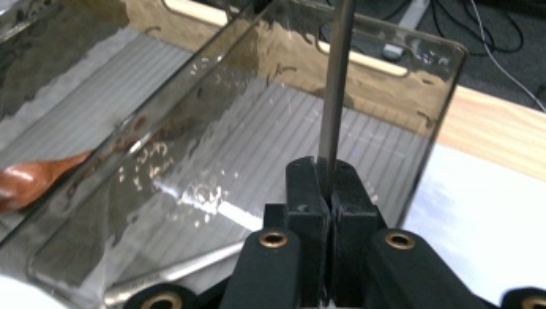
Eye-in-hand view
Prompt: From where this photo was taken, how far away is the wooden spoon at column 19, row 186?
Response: It's roughly 26.4 centimetres from the lens.

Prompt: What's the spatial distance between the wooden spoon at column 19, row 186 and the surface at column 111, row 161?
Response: Estimated: 10.6 centimetres.

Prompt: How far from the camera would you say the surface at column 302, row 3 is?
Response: It's about 28.3 centimetres away.

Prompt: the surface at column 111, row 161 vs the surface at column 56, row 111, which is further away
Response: The surface at column 56, row 111.

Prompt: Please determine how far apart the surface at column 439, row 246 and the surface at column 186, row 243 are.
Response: I get 17.7 centimetres.

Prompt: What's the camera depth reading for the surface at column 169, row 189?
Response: The camera is 26.9 centimetres from the surface at column 169, row 189.

